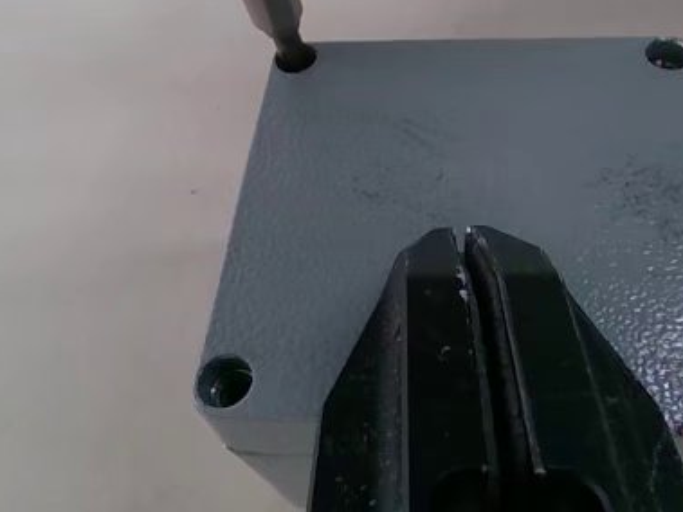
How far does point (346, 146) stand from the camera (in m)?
0.12

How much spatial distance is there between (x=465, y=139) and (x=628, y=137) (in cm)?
2.7

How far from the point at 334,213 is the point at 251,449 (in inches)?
1.47

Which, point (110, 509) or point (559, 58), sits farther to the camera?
point (110, 509)

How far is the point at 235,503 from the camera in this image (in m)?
0.15

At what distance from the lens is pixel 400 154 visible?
117 millimetres

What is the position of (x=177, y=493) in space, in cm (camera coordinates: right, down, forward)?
(-3.4, 4.9, 15.4)

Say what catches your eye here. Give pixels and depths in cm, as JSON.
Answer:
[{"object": "lid", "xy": [465, 152], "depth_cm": 11.5}]

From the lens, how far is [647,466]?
61mm

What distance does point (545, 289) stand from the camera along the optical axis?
82 millimetres

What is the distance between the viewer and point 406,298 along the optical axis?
79 mm

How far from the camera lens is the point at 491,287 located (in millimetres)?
85

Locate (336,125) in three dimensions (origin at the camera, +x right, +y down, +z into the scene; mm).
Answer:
(-1, -23, 122)

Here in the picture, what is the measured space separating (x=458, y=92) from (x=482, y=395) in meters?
0.07

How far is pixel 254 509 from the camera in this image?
0.15 meters

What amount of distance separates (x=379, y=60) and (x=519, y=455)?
8.6 cm

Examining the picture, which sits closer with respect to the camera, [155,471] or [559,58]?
[559,58]

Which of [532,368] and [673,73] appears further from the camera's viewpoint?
[673,73]
